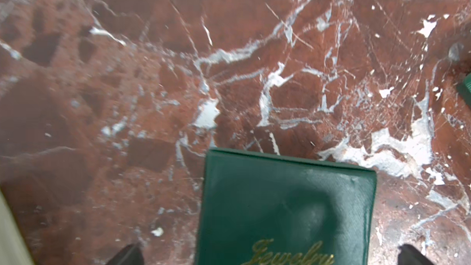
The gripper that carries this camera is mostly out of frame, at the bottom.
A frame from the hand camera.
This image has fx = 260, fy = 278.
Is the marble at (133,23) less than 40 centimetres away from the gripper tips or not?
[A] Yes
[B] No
[A] Yes
